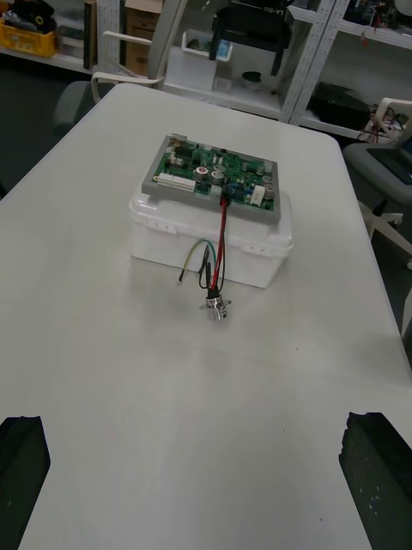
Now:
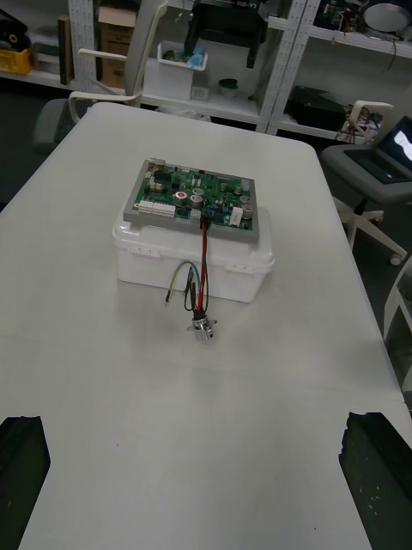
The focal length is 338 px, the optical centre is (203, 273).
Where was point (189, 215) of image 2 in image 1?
[209, 191]
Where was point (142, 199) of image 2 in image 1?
[161, 172]
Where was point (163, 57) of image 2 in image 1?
[187, 45]
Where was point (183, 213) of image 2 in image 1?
[203, 189]
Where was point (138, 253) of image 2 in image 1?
[154, 228]
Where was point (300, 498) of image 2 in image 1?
[308, 489]
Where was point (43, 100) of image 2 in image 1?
[65, 83]
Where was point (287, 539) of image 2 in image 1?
[292, 528]
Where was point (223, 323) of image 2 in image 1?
[237, 306]
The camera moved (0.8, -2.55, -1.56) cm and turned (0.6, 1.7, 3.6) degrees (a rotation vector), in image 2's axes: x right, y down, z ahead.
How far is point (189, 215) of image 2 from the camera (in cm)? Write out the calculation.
Same point in image 1: (209, 191)
Lens distortion: small
Corrected for the turn = (209, 191) rotated by (-0.6, -1.7, -3.6) degrees = (194, 195)
Shift in y = 195 - 215 = -20 px
Pixels from centre = 195 - 273 = -78 px
Depth = (focal length * move down - pixels from centre * move ahead) / shift = (338 * (-2.55) - (-78) * (-1.56)) / (-20) = (-861.9 - 121.68) / (-20) = -983.58 / (-20) = 49.2 cm
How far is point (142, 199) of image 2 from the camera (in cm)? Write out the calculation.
Same point in image 1: (161, 172)
Lens distortion: small
Corrected for the turn = (161, 172) rotated by (-0.6, -1.7, -3.6) degrees = (145, 179)
Shift in y = 179 - 199 = -20 px
Pixels from centre = 179 - 273 = -94 px
Depth = (focal length * move down - pixels from centre * move ahead) / shift = (338 * (-2.55) - (-94) * (-1.56)) / (-20) = (-861.9 - 146.64) / (-20) = -1008.54 / (-20) = 50.4 cm
